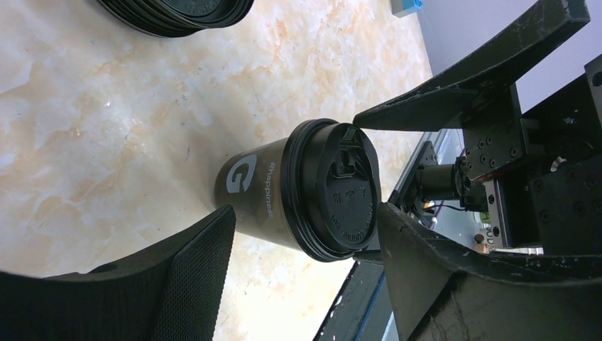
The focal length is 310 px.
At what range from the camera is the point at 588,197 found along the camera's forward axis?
0.13 meters

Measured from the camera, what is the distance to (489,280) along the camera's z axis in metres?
0.06

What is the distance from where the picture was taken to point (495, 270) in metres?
0.07

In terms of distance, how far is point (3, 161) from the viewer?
0.487 feet

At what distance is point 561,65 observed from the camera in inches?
23.53

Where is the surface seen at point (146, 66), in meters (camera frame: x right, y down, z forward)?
(-0.107, -0.070, 0.204)

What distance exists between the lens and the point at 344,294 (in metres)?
0.36

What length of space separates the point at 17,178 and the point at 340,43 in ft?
1.14

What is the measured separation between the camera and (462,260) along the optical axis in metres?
0.08

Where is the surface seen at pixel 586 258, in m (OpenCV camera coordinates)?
(0.104, 0.032, 0.113)

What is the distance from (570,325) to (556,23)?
13.9 cm

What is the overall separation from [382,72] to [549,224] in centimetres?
38.2

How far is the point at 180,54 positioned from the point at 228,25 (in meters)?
0.05

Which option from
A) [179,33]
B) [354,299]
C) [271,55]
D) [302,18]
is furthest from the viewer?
[354,299]

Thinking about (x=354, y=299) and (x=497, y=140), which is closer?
(x=497, y=140)

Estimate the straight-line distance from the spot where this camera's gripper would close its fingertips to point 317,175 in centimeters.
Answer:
2.3

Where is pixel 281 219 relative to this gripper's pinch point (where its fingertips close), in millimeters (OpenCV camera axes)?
(-14, 9, 25)

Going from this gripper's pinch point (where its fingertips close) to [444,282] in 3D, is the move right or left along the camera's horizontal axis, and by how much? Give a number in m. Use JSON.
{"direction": "right", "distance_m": 0.035}

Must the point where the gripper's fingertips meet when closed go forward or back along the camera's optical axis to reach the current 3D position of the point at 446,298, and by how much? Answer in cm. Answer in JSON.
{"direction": "back", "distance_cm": 7.4}

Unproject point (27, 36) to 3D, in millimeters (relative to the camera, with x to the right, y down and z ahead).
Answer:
(-145, -70, 158)

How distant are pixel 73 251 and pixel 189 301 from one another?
0.12 metres

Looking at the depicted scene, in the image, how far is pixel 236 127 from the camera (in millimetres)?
258

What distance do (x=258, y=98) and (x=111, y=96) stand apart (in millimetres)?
121

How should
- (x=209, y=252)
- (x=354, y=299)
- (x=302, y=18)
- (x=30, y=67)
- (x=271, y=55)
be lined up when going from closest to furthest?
(x=209, y=252), (x=30, y=67), (x=271, y=55), (x=302, y=18), (x=354, y=299)

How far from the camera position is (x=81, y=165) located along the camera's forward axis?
17.3 cm

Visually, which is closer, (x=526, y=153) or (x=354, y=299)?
(x=526, y=153)
